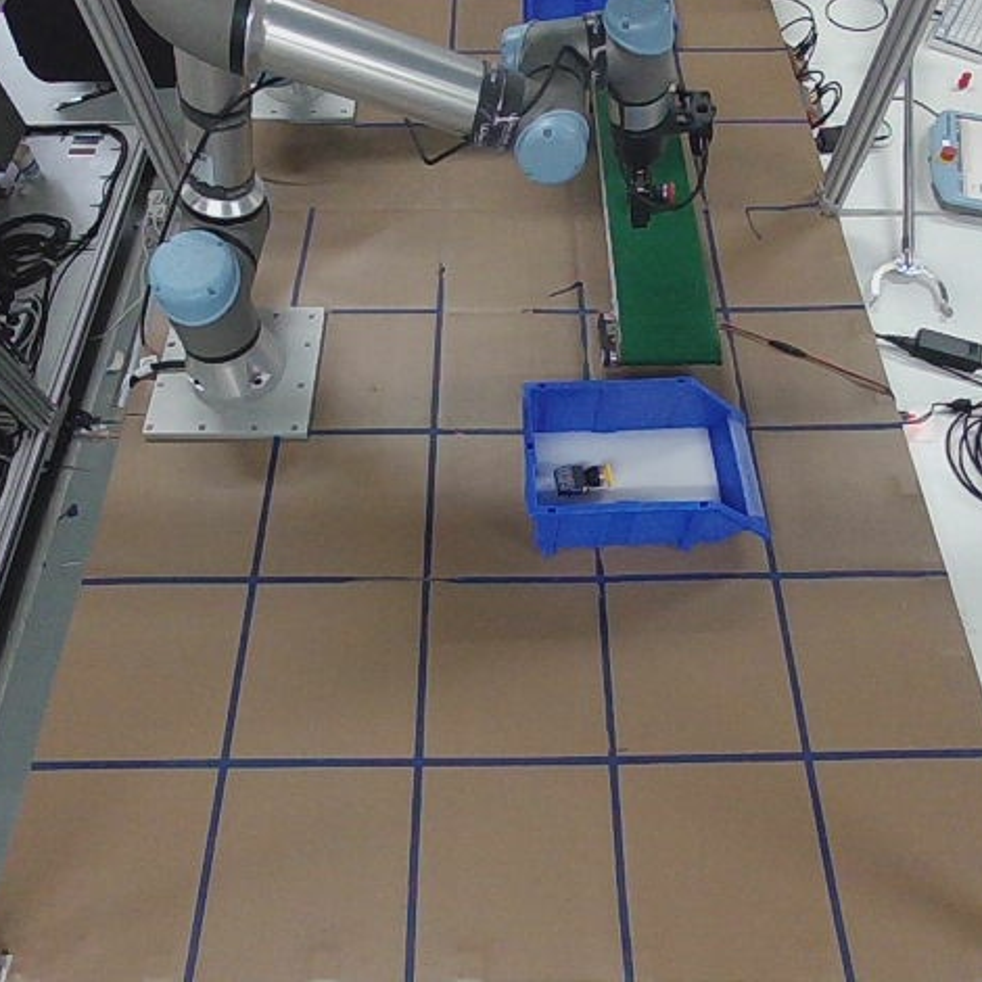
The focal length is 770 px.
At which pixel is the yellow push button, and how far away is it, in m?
(569, 479), 1.073 m
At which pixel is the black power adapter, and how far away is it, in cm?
(960, 352), 131.6 cm
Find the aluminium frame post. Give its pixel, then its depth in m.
(912, 19), 1.097 m
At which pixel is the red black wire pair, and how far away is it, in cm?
(769, 341), 125.8 cm
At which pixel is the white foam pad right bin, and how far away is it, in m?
(650, 466), 1.098 m
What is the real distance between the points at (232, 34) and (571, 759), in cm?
86.2
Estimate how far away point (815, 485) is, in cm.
112.4
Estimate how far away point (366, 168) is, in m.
1.473
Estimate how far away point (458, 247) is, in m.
1.371
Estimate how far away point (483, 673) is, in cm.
99.8
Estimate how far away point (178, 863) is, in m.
0.892
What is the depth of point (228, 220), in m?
1.085
